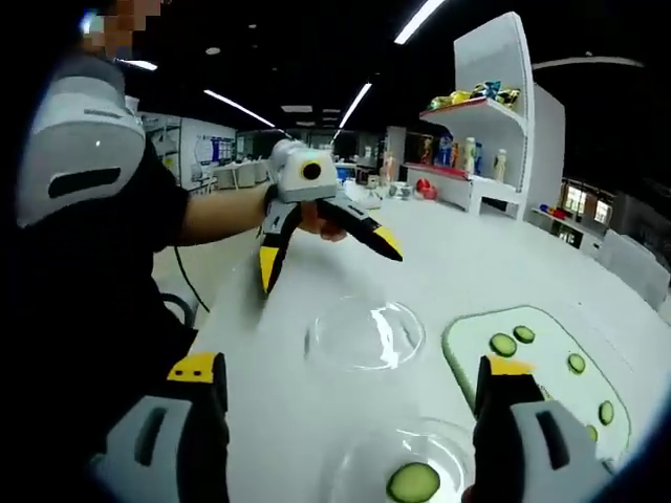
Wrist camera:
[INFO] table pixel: (x=493, y=261)
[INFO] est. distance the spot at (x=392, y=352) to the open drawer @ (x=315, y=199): not in this picture
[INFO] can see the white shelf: YES
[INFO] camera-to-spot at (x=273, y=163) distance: 0.262 m
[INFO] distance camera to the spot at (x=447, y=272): 0.336 m
